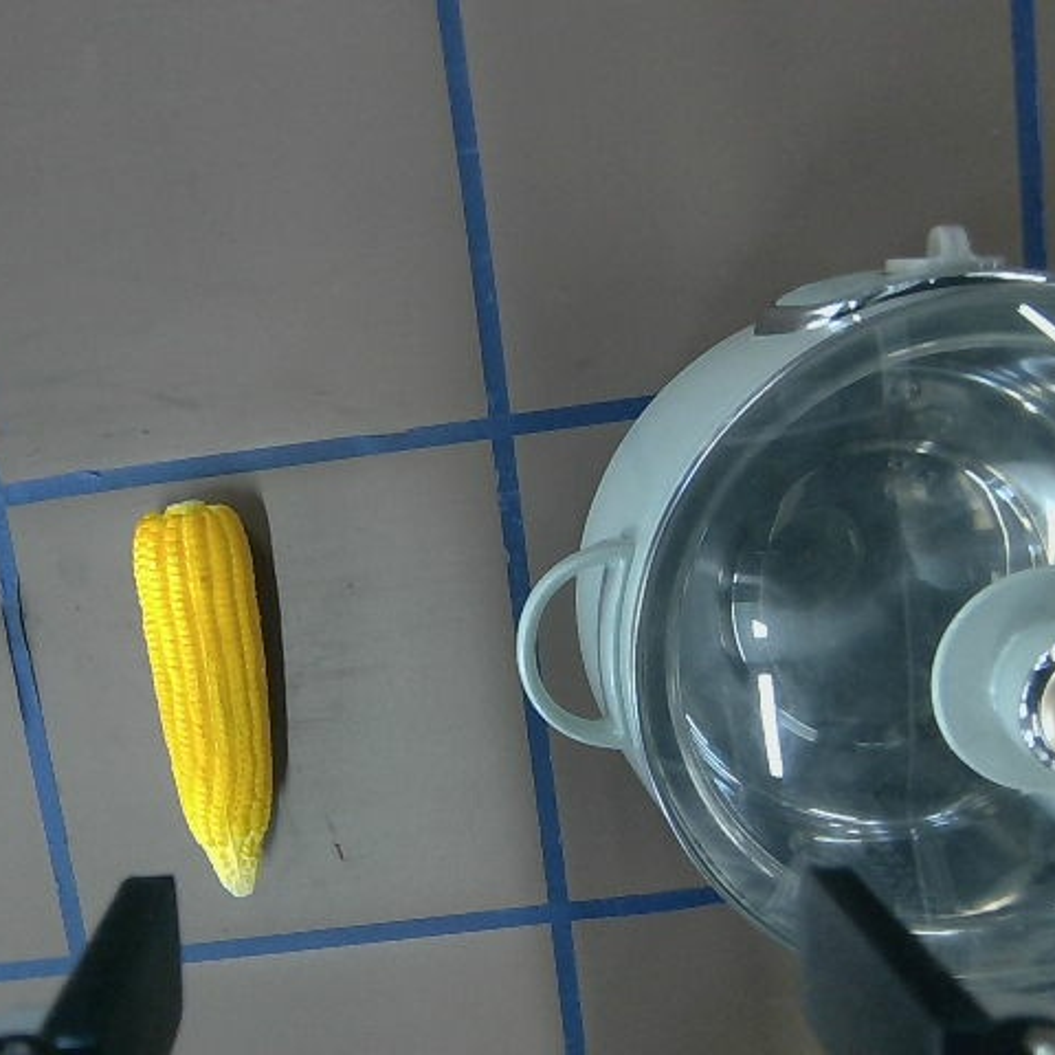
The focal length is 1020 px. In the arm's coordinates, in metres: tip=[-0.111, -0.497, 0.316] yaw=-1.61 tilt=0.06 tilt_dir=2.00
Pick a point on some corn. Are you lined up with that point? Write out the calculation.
Corn: pixel (192, 561)
Where the gripper would land: (463, 565)
Gap right in the picture ≈ -0.115 m
Gap up in the picture ≈ 0.009 m
Picture right, in the arm's axes = (cos(yaw), sin(yaw)) = (cos(-1.61), sin(-1.61)) = (-0.039, -0.999)
Picture up, in the arm's axes = (-sin(yaw), cos(yaw)) = (0.999, -0.039)
Move = gap right * picture right + gap up * picture up = -0.115 * (-0.039, -0.999) + 0.009 * (0.999, -0.039) = (0.013, 0.115) m
Goal = tip + move = (-0.111, -0.497) + (0.013, 0.115) = (-0.098, -0.382) m
Distance to move = sqrt(0.013^2 + 0.115^2) = 0.116 m
Lined up (within 0.02 m)? 0.116 >= 0.02, so no
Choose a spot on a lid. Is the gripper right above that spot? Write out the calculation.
Lid: pixel (911, 471)
Where the gripper would land: (463, 565)
Gap right in the picture ≈ 0.181 m
Gap up in the picture ≈ 0.047 m
Picture right, in the arm's axes = (cos(yaw), sin(yaw)) = (cos(-1.61), sin(-1.61)) = (-0.039, -0.999)
Picture up, in the arm's axes = (-sin(yaw), cos(yaw)) = (0.999, -0.039)
Move = gap right * picture right + gap up * picture up = 0.181 * (-0.039, -0.999) + 0.047 * (0.999, -0.039) = (0.040, -0.183) m
Goal = tip + move = (-0.111, -0.497) + (0.040, -0.183) = (-0.071, -0.680) m
Distance to move = sqrt(0.040^2 + (-0.183)^2) = 0.187 m
Lined up (within 0.02 m)? 0.187 >= 0.02, so no
